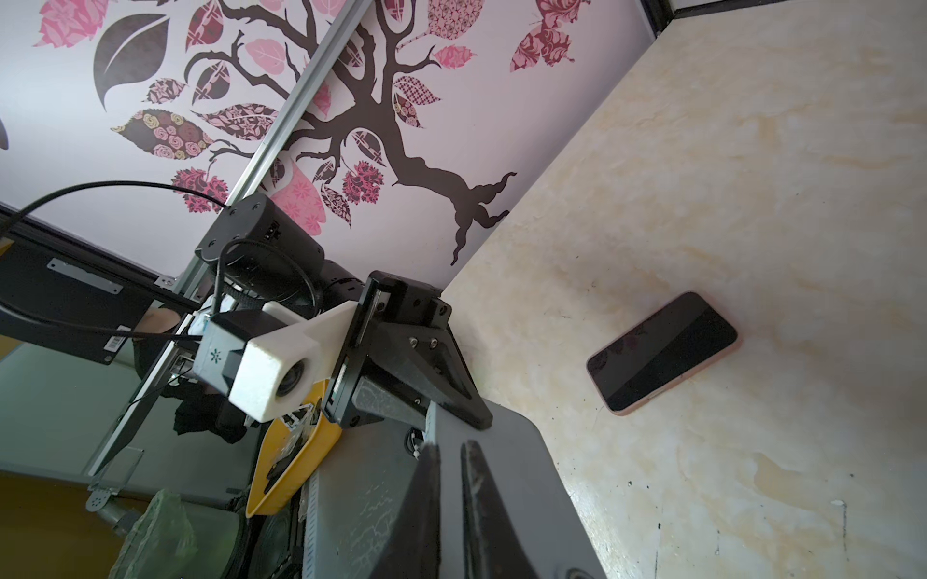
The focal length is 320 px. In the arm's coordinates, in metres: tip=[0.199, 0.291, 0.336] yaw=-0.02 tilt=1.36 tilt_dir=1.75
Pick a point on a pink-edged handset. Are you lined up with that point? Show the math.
Pink-edged handset: at (662, 351)
Going straight down, the gripper lands at: (721, 572)
Error right in the picture ≈ 0.039 m (measured in the arm's xy plane; from this camera angle, the point appears left of the landing spot)
Error up in the picture ≈ 0.169 m
Picture right, in the arm's axes = (cos(yaw), sin(yaw)) = (cos(-0.02), sin(-0.02)) = (1.000, -0.020)
Picture up, in the arm's axes = (-sin(yaw), cos(yaw)) = (0.020, 1.000)
Move = error right · picture right + error up · picture up = 0.039 · (1.000, -0.020) + 0.169 · (0.020, 1.000) = (0.042, 0.168) m
Target = tip + move = (0.199, 0.291) + (0.042, 0.168) = (0.241, 0.459) m
Length of the move = √(0.042² + 0.168²) = 0.173 m
Lined up (within 0.02 m)? 0.173 ≥ 0.02, so no
